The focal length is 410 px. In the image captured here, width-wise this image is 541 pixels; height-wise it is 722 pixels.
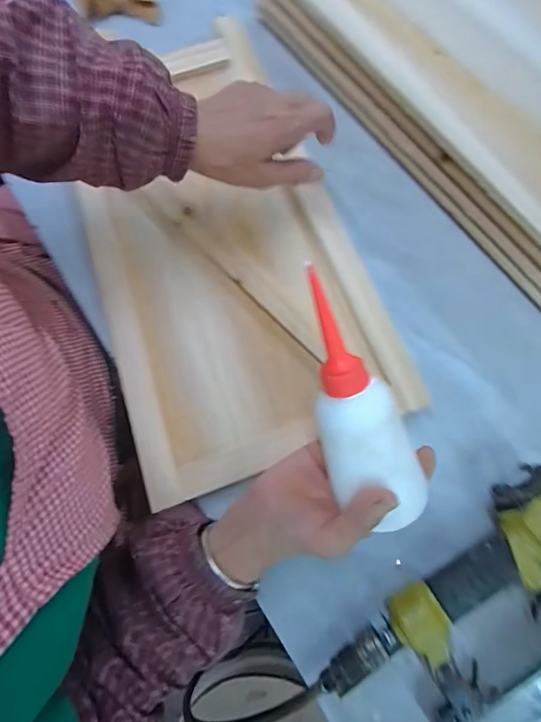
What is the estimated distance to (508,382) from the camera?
0.39 m

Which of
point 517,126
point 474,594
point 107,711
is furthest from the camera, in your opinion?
point 517,126

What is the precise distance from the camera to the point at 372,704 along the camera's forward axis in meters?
0.35

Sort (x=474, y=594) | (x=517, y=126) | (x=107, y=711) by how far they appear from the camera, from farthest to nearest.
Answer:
(x=517, y=126), (x=474, y=594), (x=107, y=711)

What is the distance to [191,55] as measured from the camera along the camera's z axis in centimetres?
40.9

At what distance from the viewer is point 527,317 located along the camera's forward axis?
1.287ft

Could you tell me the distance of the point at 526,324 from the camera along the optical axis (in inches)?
15.44

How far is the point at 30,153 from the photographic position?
25.7 cm

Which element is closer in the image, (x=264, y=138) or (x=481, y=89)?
(x=264, y=138)

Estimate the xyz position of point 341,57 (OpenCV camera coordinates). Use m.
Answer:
(0.069, -0.295, 0.375)

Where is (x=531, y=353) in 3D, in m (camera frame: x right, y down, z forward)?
(0.250, -0.008, 0.390)

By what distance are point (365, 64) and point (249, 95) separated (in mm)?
146

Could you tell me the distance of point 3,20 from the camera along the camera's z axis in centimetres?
21.1

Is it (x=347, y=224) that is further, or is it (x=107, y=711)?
(x=347, y=224)

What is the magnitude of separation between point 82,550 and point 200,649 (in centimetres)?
10.7

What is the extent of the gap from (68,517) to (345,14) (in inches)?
18.29

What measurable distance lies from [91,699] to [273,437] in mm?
211

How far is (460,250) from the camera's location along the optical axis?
0.40m

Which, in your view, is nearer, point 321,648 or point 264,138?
point 264,138

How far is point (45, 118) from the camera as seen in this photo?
236mm

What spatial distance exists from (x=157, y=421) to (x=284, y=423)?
11.4 cm

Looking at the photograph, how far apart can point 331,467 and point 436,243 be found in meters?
0.26

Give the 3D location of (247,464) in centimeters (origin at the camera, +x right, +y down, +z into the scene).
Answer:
(-2.0, 8.8, 35.7)
